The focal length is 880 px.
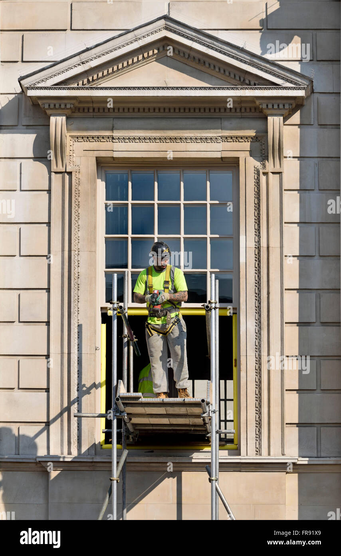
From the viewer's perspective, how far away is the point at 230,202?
15539 mm

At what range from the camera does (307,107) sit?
1552cm

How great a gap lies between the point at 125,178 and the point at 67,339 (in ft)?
10.0

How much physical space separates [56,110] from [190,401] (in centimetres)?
567

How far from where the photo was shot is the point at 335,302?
15.1 metres

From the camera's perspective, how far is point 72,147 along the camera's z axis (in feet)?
50.5

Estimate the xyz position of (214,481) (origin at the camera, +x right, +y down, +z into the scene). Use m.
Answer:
(0.68, 3.12, 13.55)

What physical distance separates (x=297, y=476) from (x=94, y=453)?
341 cm

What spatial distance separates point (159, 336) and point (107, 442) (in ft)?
7.74

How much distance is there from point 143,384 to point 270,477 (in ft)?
8.56

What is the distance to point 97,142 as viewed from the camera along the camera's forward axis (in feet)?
50.6

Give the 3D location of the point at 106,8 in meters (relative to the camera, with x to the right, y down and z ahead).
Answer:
(-1.15, -4.81, 15.77)

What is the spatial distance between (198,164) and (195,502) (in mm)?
5789

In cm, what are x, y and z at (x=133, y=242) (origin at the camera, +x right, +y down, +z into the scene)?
(-65, -62, 1552)

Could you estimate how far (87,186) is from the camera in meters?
15.3

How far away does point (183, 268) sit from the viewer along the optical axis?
15406 mm

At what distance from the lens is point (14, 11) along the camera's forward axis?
15.8 metres

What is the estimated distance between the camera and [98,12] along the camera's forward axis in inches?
621
